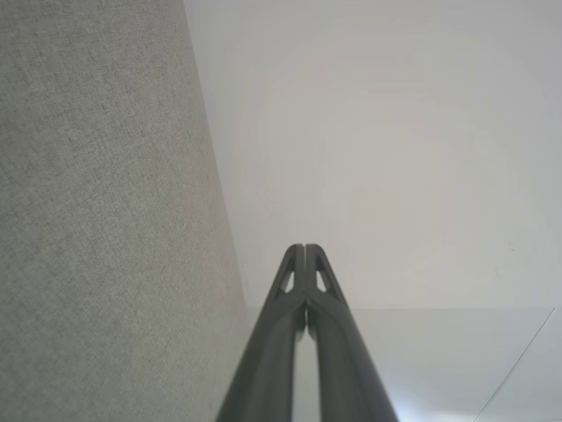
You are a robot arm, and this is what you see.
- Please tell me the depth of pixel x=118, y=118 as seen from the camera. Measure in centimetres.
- 20.0 cm
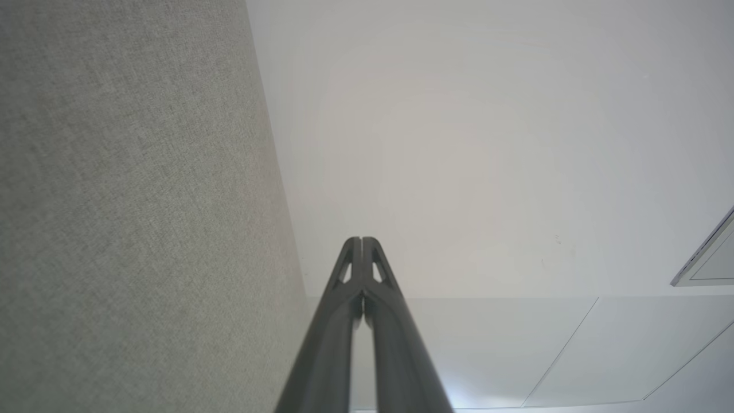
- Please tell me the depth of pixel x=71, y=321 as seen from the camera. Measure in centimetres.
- 12.0 cm
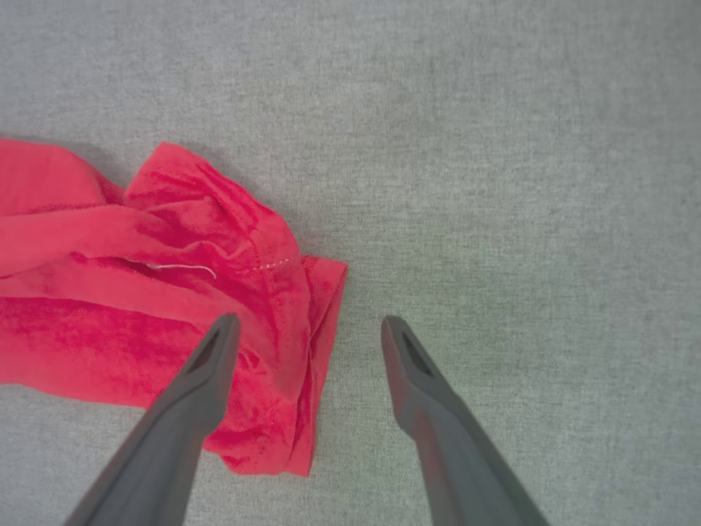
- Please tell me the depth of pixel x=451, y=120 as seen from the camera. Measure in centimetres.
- 15.8 cm
